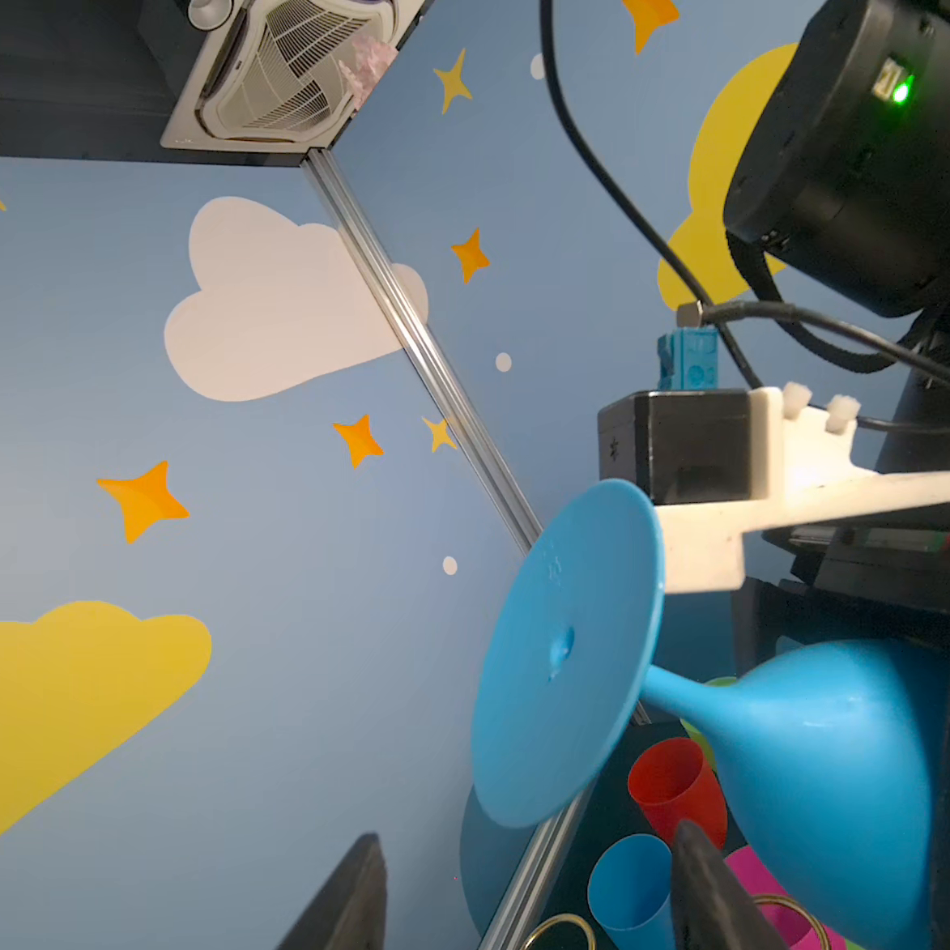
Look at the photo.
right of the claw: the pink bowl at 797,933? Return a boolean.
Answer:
True
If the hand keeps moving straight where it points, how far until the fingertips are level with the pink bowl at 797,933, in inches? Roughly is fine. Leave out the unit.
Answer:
7
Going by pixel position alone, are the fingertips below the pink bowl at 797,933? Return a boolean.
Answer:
False
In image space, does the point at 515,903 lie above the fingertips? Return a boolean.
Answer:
False
